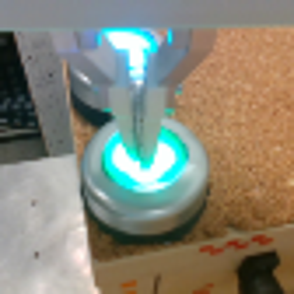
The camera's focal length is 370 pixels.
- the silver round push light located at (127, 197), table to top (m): 0.039
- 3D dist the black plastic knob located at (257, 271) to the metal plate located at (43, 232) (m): 0.513
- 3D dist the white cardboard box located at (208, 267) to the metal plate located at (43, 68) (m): 1.178
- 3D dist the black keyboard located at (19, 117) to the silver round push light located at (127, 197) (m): 1.985
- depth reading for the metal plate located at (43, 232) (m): 0.684
